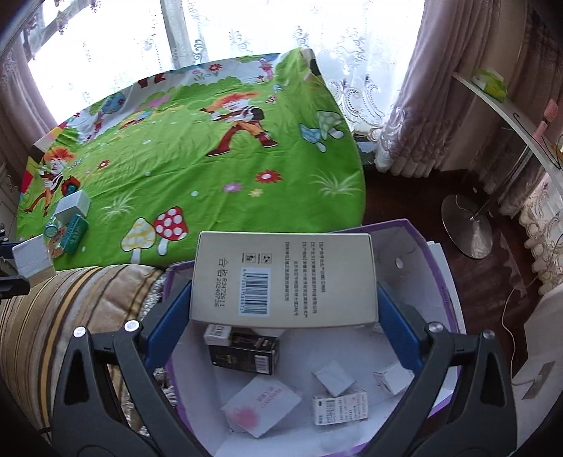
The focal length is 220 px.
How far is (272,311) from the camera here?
95mm

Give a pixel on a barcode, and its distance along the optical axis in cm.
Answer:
(254,291), 9.9 cm

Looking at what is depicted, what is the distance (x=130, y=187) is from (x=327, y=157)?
1.094 feet

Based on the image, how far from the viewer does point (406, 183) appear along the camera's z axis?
1.064 meters

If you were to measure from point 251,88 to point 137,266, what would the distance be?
48.4 centimetres

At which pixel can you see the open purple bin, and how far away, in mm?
(440, 281), 198 mm

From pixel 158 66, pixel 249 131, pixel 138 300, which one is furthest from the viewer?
pixel 158 66

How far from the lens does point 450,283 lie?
29.6cm

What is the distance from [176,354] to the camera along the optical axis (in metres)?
0.178

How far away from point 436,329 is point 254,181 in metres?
0.271

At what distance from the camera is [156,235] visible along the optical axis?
9.94 inches

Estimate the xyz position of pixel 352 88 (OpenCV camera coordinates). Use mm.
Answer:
(278, -538, 752)

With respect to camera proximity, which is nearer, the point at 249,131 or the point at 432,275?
the point at 432,275

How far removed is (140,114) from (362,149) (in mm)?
1068

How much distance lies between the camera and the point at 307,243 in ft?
0.365

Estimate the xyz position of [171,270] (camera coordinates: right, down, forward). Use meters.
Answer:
(-0.127, 0.059, 0.215)

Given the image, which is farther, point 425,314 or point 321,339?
point 321,339

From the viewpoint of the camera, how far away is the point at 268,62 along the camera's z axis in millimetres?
528

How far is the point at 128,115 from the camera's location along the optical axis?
1.615 ft
